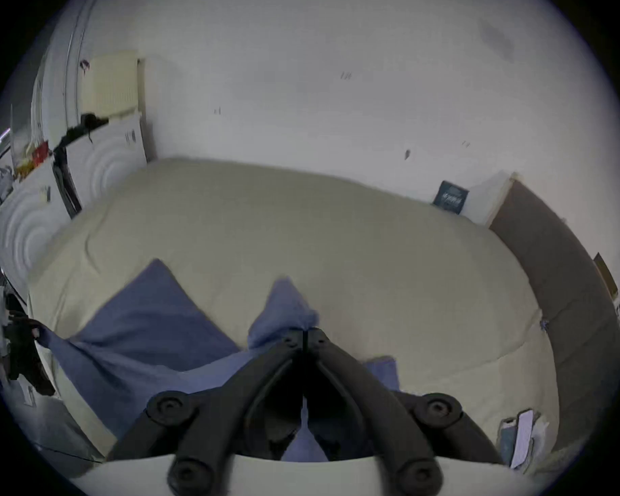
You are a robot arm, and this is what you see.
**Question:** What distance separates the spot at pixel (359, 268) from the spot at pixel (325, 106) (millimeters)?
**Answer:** 715 millimeters

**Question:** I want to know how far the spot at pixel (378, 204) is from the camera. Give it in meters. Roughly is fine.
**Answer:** 0.70 meters

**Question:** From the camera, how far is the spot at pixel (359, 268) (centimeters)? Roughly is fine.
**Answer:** 43 centimeters

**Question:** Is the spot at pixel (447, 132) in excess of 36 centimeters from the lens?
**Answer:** Yes

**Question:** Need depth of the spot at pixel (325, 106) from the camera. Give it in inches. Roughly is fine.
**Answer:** 27 inches

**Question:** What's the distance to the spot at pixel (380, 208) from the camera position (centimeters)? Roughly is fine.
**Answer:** 68 centimeters

